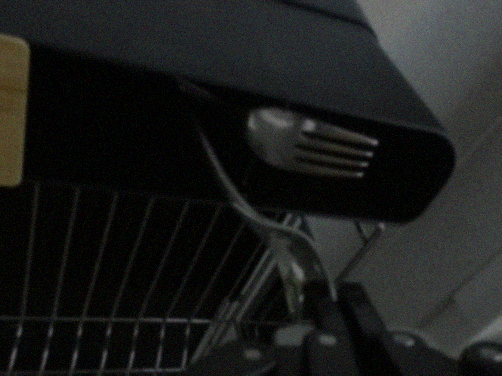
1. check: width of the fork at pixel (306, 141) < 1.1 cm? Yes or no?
No.
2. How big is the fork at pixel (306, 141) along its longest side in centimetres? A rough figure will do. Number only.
6
